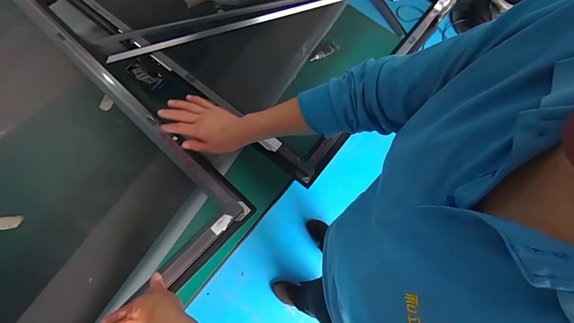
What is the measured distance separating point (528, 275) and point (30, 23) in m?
0.972

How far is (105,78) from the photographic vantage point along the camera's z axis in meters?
0.600

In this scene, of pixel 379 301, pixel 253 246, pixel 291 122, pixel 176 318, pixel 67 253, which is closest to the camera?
pixel 379 301

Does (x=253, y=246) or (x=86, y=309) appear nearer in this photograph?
(x=86, y=309)

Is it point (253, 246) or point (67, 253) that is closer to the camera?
point (67, 253)

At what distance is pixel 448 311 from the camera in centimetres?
19.9

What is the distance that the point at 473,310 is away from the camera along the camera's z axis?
18.6 centimetres

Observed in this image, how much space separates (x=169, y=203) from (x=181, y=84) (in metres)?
0.270

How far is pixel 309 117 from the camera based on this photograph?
1.584 ft

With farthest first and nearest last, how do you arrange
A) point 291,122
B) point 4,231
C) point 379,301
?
point 4,231 → point 291,122 → point 379,301

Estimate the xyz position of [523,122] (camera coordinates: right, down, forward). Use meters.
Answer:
(0.153, -0.025, 0.185)

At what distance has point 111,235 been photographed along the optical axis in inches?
21.24

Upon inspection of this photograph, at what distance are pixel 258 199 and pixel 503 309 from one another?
574mm

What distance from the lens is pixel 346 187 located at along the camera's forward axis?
1417mm

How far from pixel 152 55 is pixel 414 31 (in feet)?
2.004

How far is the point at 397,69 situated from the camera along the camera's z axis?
367 mm

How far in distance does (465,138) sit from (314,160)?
347mm

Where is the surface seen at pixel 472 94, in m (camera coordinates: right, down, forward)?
(0.167, -0.061, 0.259)

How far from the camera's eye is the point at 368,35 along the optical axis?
2.985ft

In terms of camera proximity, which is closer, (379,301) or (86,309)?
(379,301)

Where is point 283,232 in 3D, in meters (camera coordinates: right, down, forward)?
(-0.015, 0.341, 1.385)

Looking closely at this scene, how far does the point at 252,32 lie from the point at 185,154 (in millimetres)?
350

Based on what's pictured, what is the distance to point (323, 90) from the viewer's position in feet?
1.548
